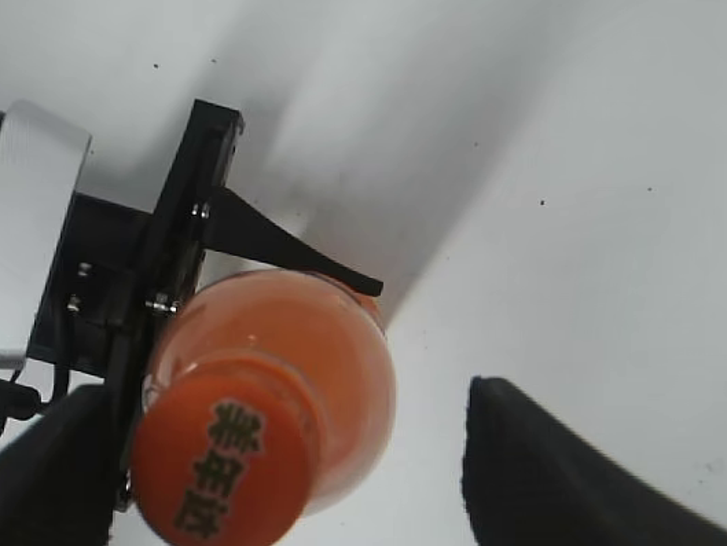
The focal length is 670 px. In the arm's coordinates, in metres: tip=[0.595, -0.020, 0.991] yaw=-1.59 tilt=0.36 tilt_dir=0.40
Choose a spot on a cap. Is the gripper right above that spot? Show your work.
Cap: at (224, 460)
Where the gripper would land: (292, 434)
Gap right in the image ≈ -0.007 m
Gap up in the image ≈ 0.002 m
Image right, in the arm's axes = (cos(yaw), sin(yaw)) = (cos(-1.59), sin(-1.59)) = (-0.019, -1.000)
Image up, in the arm's axes = (-sin(yaw), cos(yaw)) = (1.000, -0.019)
Move = gap right * image right + gap up * image up = -0.007 * (-0.019, -1.000) + 0.002 * (1.000, -0.019) = (0.002, 0.007) m
New position = tip + move = (0.595, -0.020) + (0.002, 0.007) = (0.597, -0.013) m
Length of the move = sqrt(0.002^2 + 0.007^2) = 0.007 m
Lined up (within 0.02 m)? 0.007 < 0.02, so yes
